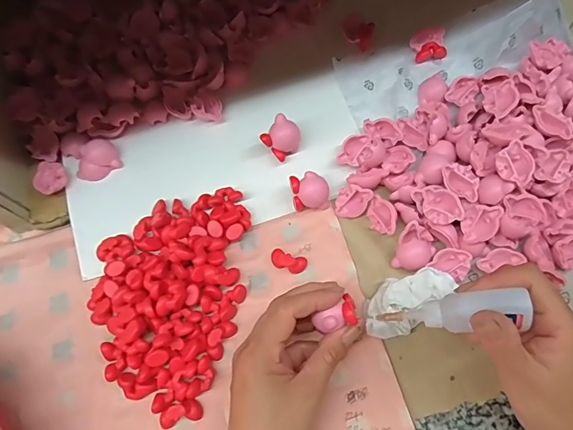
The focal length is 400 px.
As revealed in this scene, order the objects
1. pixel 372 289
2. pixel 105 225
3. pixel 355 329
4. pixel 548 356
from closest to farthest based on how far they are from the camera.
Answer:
pixel 548 356, pixel 355 329, pixel 372 289, pixel 105 225

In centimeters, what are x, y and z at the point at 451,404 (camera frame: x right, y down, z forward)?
(12.6, 14.4, 29.7)

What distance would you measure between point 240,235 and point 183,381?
0.410 ft

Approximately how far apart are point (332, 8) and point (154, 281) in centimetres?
33.8

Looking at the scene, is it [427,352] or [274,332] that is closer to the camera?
[274,332]

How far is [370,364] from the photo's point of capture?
31.2 cm

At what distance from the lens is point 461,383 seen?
0.301m

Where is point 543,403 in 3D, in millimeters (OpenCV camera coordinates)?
(153, 112, 228)

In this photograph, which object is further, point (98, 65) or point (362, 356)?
point (98, 65)

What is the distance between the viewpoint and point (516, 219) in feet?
1.053

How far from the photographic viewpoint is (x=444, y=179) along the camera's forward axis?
330 millimetres

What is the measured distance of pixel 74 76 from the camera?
0.410 meters

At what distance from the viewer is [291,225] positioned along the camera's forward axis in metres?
0.372

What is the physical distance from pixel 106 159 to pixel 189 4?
195 millimetres

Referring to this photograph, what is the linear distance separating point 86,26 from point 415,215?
15.99 inches

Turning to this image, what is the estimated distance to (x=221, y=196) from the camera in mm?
376

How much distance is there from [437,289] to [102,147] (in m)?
0.325

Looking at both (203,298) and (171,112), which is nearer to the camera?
(203,298)

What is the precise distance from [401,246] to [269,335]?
13.7 cm

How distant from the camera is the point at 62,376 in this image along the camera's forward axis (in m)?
0.342

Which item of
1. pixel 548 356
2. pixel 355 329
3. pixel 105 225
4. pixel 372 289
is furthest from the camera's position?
pixel 105 225

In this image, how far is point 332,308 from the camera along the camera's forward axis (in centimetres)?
29.5

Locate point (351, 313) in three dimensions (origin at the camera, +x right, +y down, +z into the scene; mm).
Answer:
(47, 72, 290)
